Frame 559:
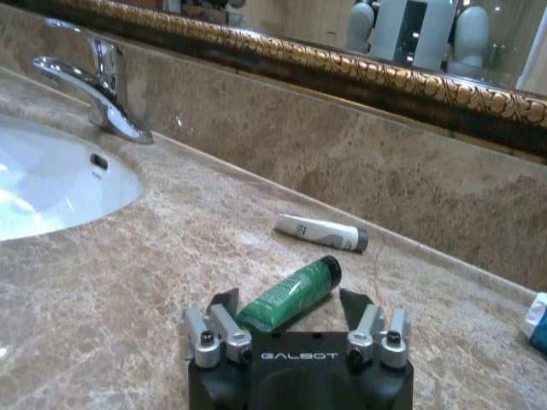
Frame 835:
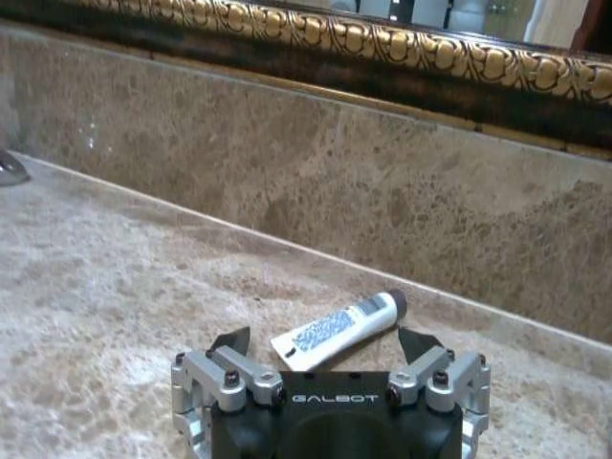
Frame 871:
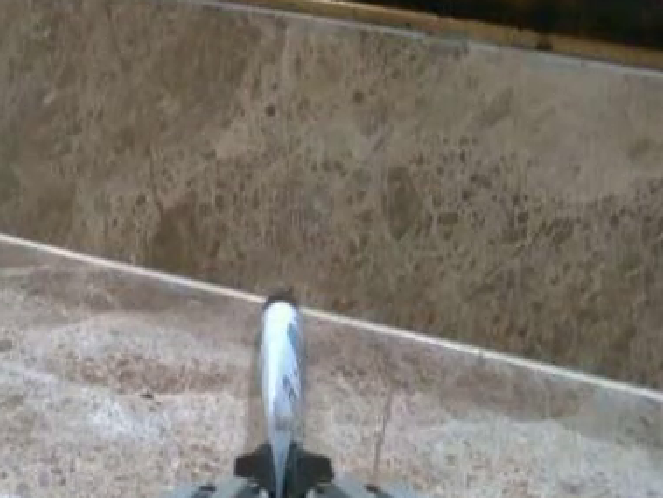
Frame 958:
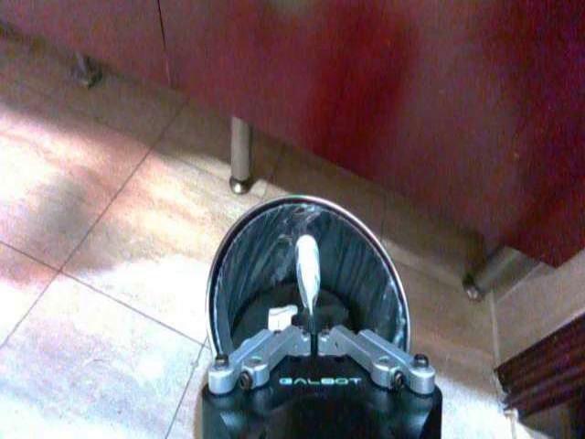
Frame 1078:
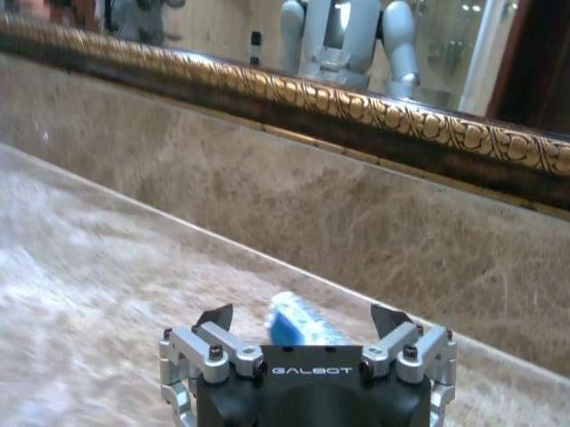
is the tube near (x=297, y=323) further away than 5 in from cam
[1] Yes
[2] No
[1] Yes
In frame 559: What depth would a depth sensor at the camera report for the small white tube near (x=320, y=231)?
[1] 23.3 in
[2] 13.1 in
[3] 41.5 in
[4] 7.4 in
[2] 13.1 in
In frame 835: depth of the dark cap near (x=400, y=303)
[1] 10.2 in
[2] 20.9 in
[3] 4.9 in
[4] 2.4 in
[1] 10.2 in
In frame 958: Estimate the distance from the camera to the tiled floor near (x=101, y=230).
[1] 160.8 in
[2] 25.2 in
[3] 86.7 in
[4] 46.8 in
[2] 25.2 in
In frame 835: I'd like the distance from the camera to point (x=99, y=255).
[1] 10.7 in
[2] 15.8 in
[1] 10.7 in
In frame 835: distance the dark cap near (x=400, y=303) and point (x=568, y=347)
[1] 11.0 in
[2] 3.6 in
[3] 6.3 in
[3] 6.3 in
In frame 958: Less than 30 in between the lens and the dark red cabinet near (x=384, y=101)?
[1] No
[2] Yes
[2] Yes
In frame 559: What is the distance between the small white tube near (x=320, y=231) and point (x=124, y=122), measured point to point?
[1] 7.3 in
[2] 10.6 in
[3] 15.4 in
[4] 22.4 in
[3] 15.4 in
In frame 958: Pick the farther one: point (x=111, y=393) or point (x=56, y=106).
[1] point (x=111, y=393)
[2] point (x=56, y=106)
[2] point (x=56, y=106)
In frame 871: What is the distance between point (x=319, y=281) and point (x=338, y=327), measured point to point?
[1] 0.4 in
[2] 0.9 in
[2] 0.9 in
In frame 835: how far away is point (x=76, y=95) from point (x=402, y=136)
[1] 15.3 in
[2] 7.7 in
[1] 15.3 in
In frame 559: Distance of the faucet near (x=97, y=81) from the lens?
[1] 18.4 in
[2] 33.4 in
[1] 18.4 in
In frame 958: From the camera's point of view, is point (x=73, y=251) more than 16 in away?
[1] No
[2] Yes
[2] Yes
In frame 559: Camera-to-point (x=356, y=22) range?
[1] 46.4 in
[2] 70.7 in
[1] 46.4 in
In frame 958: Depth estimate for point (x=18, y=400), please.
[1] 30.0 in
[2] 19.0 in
[2] 19.0 in
